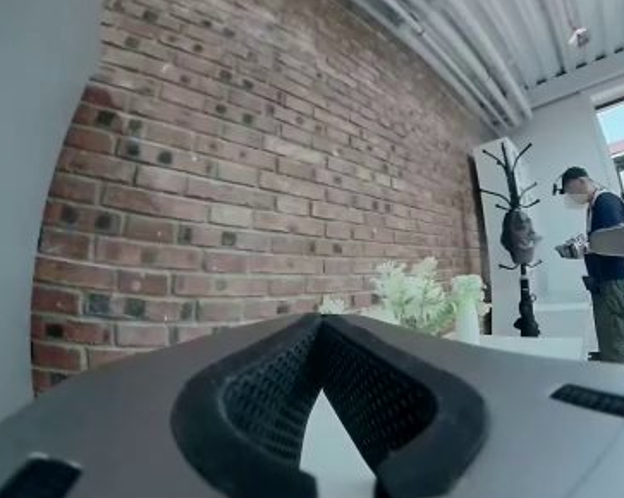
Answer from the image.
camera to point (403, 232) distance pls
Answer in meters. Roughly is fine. 1.09 meters
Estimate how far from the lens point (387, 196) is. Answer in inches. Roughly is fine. 41 inches
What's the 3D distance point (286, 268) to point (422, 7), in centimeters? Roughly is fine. 162 centimeters
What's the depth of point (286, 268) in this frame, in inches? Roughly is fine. 29 inches
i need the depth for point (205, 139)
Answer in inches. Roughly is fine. 24 inches
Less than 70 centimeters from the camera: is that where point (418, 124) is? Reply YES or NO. NO
